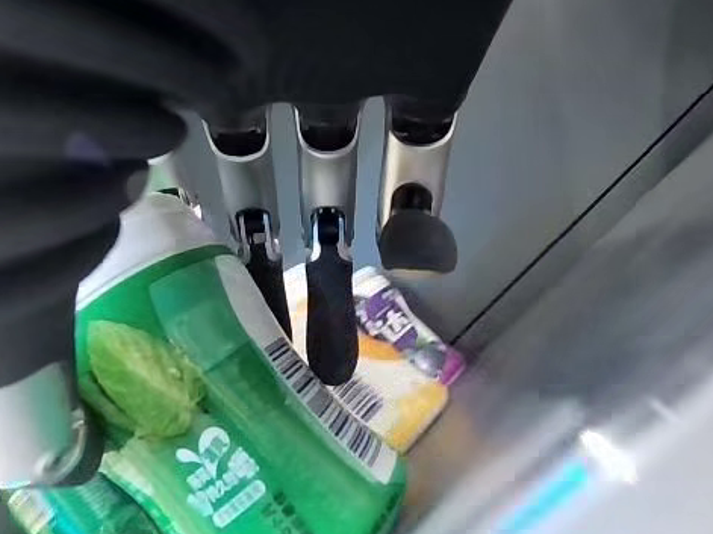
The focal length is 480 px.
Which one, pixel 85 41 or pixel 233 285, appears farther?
pixel 233 285

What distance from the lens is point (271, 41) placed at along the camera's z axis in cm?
7.1

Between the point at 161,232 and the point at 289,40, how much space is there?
0.148 feet

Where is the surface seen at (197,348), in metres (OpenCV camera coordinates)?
(-0.029, 0.015, 0.084)

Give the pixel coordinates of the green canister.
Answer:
[245, 475]

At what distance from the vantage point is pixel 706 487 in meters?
0.072

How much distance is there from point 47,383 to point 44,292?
1.6 centimetres

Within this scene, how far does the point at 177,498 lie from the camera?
82 mm

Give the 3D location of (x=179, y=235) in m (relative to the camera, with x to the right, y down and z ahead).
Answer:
(-0.036, -0.007, 0.095)

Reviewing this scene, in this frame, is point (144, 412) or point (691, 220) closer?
point (144, 412)

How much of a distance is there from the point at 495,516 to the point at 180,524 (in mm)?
59

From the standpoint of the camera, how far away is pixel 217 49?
0.063 meters

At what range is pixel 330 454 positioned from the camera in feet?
0.297

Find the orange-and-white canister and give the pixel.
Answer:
(391, 377)

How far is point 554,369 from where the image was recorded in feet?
0.432

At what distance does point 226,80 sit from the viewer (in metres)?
0.070

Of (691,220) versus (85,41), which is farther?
(691,220)

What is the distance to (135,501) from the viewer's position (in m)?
0.082

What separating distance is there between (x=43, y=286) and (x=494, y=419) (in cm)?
11.8
